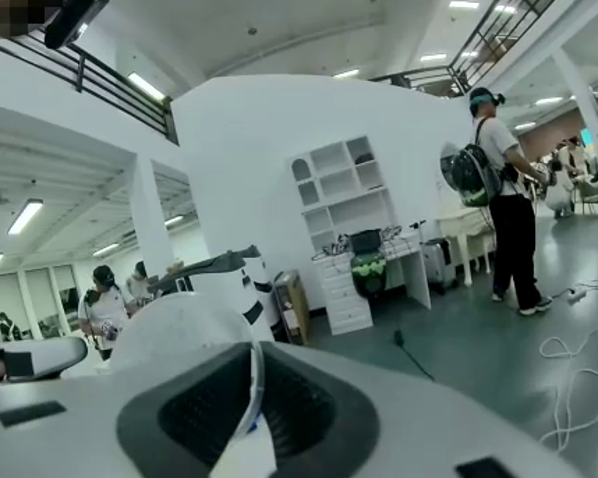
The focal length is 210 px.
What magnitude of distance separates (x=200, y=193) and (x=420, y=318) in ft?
9.361

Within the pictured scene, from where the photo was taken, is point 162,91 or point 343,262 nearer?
point 343,262

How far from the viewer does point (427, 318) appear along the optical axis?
1729mm

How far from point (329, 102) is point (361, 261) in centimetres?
195.4

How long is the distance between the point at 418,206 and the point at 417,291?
0.963m

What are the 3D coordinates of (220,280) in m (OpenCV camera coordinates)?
(-0.470, 0.260, 1.203)

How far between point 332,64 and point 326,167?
5817 millimetres

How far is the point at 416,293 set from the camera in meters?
2.145

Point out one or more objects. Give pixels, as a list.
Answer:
- translucent white plastic cup (174, 328)

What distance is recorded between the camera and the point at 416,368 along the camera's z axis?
1.197 metres

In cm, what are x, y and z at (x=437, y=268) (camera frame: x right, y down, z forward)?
(144.2, 29.8, 205.9)

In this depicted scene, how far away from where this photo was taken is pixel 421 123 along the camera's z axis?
2334 mm

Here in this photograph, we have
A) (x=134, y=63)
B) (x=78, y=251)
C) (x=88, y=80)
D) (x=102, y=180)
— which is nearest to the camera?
(x=88, y=80)

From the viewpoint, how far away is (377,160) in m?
2.211

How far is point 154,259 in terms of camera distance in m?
1.615

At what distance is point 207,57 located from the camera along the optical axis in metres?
3.987

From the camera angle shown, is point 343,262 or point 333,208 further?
point 333,208

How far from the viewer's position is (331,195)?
228.8cm
